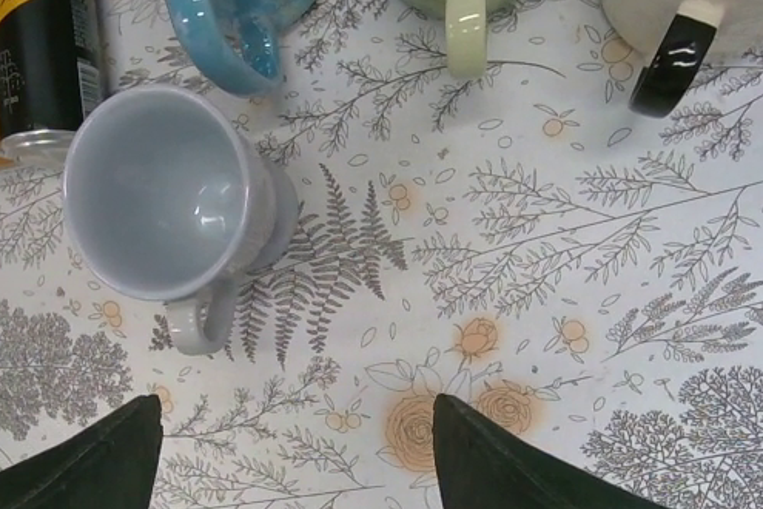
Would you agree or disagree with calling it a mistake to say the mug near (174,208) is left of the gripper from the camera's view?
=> Disagree.
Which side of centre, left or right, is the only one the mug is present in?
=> Left.
